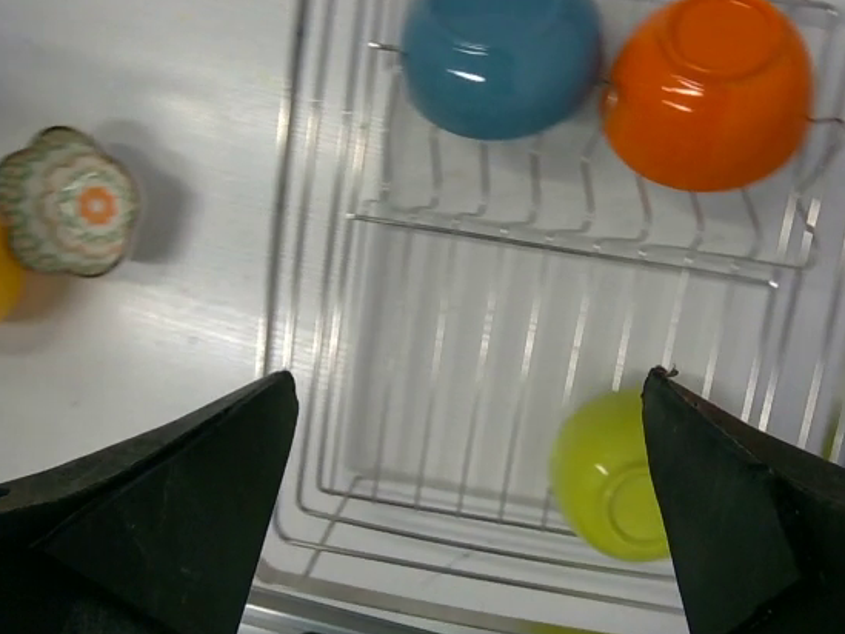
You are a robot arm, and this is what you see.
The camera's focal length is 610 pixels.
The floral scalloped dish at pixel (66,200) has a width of 89 millimeters.
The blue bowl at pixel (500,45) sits 298 millimeters from the camera.
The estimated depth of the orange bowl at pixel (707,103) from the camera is 296 millimeters.
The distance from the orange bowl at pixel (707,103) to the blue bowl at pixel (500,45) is 106 millimeters.
